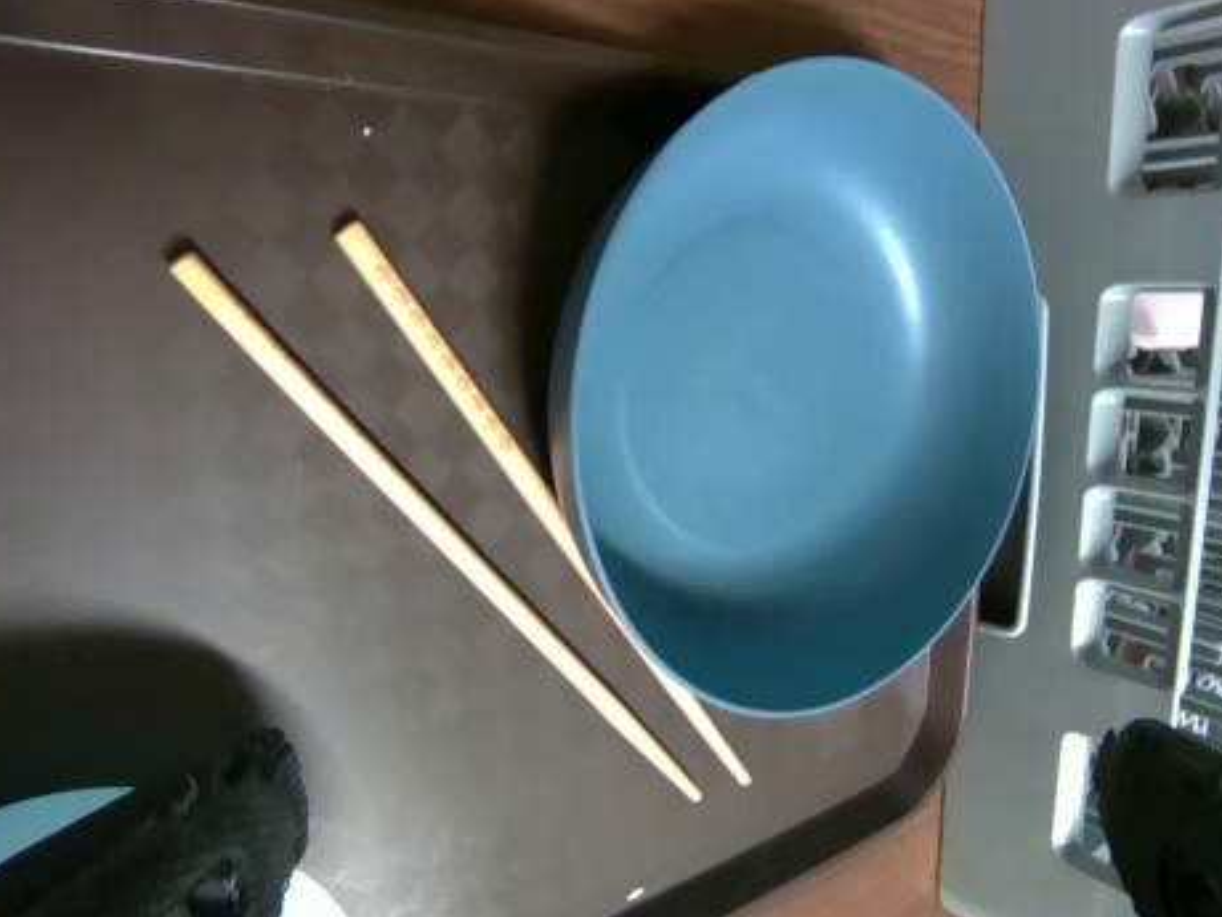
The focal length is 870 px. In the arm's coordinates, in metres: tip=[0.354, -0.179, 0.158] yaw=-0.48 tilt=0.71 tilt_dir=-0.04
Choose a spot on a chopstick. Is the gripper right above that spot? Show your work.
Chopstick: at (229, 314)
Spot straight below the gripper: (304, 506)
Offset right in the image ≈ -0.015 m
Offset up in the image ≈ 0.049 m
Image right, in the arm's axes = (cos(yaw), sin(yaw)) = (cos(-0.48), sin(-0.48)) = (0.887, -0.462)
Image up, in the arm's axes = (-sin(yaw), cos(yaw)) = (0.462, 0.887)
Move = offset right × image right + offset up × image up = -0.015 × (0.887, -0.462) + 0.049 × (0.462, 0.887) = (0.009, 0.050) m
Target = tip + move = (0.354, -0.179) + (0.009, 0.050) = (0.363, -0.129) m
Distance to move = √(0.009² + 0.050²) = 0.051 m
Lined up (within 0.02 m)? 0.051 ≥ 0.02, so no
